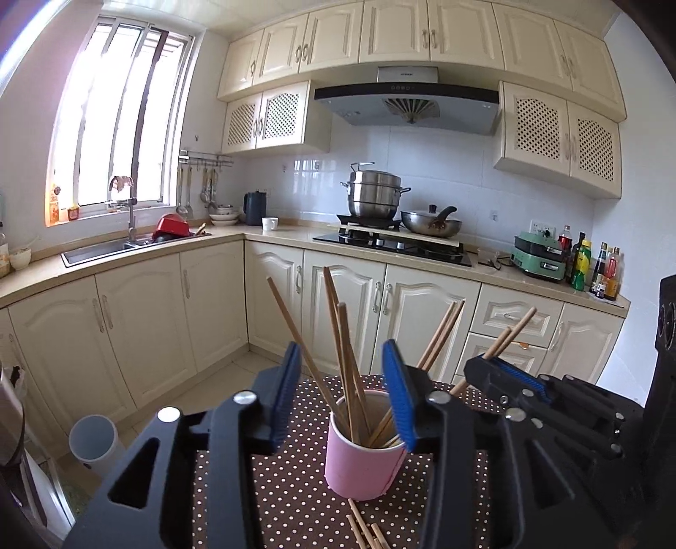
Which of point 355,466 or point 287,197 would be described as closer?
point 355,466

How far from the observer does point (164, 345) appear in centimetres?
98.3

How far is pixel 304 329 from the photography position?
1.359 m

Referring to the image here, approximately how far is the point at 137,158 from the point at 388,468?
72.87 inches

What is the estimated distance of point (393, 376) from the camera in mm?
98

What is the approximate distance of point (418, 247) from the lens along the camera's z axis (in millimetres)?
1174

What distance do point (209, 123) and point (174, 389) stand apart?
5.712 feet

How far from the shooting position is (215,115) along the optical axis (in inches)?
57.48

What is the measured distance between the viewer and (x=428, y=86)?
84.6 cm

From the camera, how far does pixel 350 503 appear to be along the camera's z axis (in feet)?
0.662

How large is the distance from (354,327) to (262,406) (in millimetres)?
1161

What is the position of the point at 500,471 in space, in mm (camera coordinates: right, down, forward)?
(48, 56, 51)

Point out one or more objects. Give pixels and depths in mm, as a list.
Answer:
- pink cup [359, 460]: 183 mm

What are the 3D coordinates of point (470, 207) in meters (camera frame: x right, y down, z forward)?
(0.756, -0.436, 1.333)

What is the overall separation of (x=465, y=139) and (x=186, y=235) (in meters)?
1.656

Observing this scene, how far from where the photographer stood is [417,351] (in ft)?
3.647

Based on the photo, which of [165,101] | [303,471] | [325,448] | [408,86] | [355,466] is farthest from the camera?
[165,101]

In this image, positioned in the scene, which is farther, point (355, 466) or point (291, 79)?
point (291, 79)
